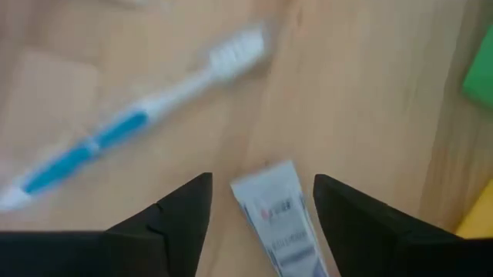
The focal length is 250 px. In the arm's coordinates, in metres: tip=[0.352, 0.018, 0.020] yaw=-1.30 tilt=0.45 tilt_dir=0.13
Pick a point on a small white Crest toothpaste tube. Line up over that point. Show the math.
Small white Crest toothpaste tube: at (267, 192)
Going straight down, the gripper lands at: (260, 177)
Error right in the picture ≈ 0.004 m
Error up in the picture ≈ -0.008 m
Picture right, in the arm's axes = (cos(yaw), sin(yaw)) = (cos(-1.30), sin(-1.30)) = (0.267, -0.964)
Picture up, in the arm's axes = (-sin(yaw), cos(yaw)) = (0.964, 0.267)
Move = error right × picture right + error up × picture up = 0.004 × (0.267, -0.964) + (-0.008) × (0.964, 0.267) = (-0.007, -0.006) m
Goal = tip + move = (0.352, 0.018) + (-0.007, -0.006) = (0.345, 0.012) m
Length of the move = √((-0.007)² + (-0.006)²) = 0.009 m
Lined up before moving (within 0.02 m)? 0.009 < 0.02, so yes
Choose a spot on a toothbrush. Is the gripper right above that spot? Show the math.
Toothbrush: at (233, 58)
Going straight down, the gripper lands at: (260, 177)
Error right in the picture ≈ -0.015 m
Error up in the picture ≈ 0.065 m
Picture right, in the arm's axes = (cos(yaw), sin(yaw)) = (cos(-1.30), sin(-1.30)) = (0.267, -0.964)
Picture up, in the arm's axes = (-sin(yaw), cos(yaw)) = (0.964, 0.267)
Move = error right × picture right + error up × picture up = -0.015 × (0.267, -0.964) + 0.065 × (0.964, 0.267) = (0.059, 0.032) m
Goal = tip + move = (0.352, 0.018) + (0.059, 0.032) = (0.411, 0.050) m
Length of the move = √(0.059² + 0.032²) = 0.067 m
Lined up (within 0.02 m)? 0.067 ≥ 0.02, so no
